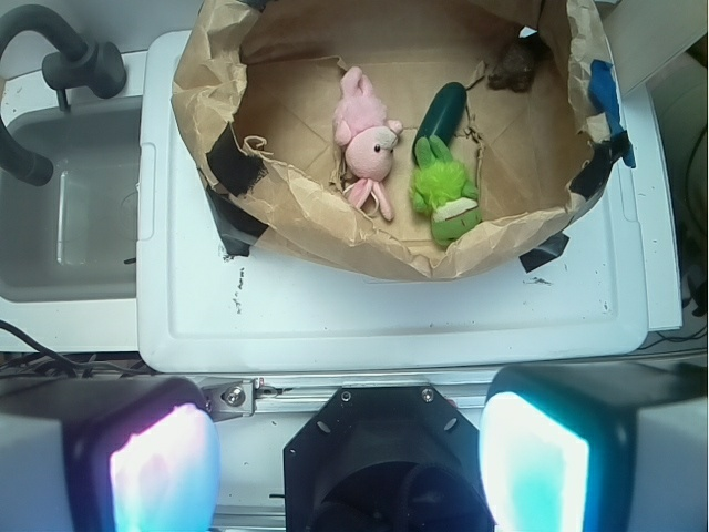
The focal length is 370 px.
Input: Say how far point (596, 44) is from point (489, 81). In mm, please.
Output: approx 113 millimeters
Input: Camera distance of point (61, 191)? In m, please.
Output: It's roughly 0.359 meters from the lens.
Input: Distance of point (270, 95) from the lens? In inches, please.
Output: It's roughly 11.7 inches from the lens.
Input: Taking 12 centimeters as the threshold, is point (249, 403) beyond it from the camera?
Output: yes
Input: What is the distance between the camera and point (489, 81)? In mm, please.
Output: Somewhere near 293 millimeters.
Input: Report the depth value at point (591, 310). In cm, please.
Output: I'd estimate 27.7 centimeters.
